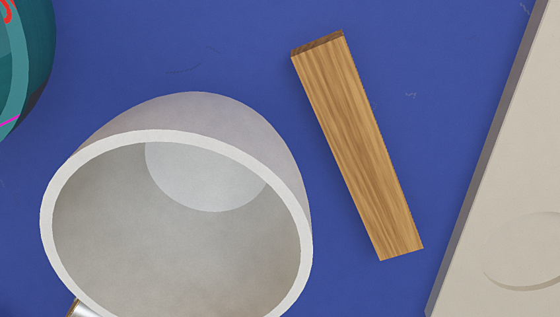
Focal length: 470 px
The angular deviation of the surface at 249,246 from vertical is 16 deg.
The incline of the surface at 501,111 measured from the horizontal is 90 deg.
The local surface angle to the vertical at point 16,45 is 90 deg.
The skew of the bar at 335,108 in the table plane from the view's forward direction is 28 deg.
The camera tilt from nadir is 30 deg.
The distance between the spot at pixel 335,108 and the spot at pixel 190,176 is 68mm.
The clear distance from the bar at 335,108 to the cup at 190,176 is 17mm.
